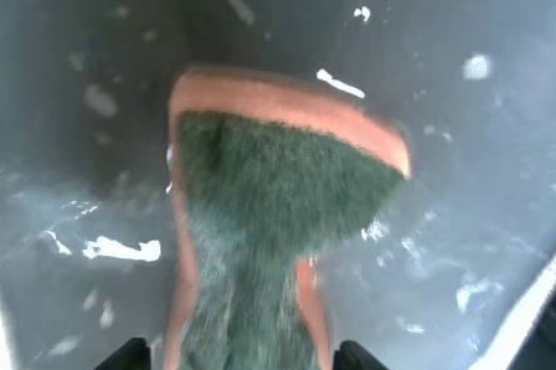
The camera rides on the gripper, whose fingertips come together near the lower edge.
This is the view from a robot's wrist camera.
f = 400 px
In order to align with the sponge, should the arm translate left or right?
right
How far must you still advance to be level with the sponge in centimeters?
approximately 1.7 cm
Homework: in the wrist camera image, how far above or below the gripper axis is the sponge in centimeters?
4.2 cm up
